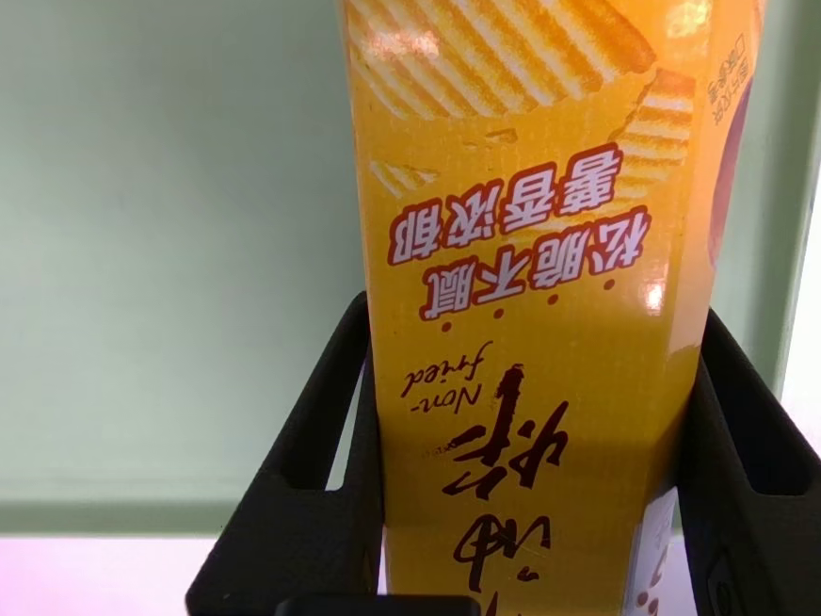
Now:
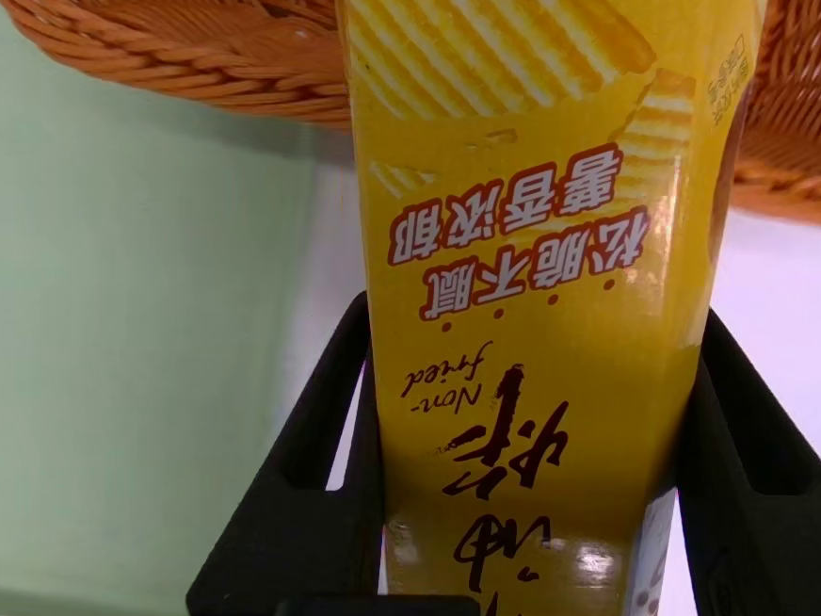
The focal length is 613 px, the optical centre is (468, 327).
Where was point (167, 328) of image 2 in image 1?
hidden
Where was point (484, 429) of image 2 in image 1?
moved
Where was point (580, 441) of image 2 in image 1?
moved
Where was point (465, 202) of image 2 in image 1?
moved
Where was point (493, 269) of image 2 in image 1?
moved
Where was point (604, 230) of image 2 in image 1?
moved
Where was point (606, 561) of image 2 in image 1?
moved
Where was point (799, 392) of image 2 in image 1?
out of view
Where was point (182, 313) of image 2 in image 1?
hidden
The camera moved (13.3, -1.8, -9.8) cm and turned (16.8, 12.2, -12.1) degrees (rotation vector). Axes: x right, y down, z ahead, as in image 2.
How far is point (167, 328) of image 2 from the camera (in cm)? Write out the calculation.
In image 1: hidden, so can't triangulate
Estimated depth ≈ 27.0 cm
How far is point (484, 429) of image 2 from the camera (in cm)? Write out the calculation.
In image 1: it moved, so can't triangulate
Estimated depth ≈ 9.4 cm
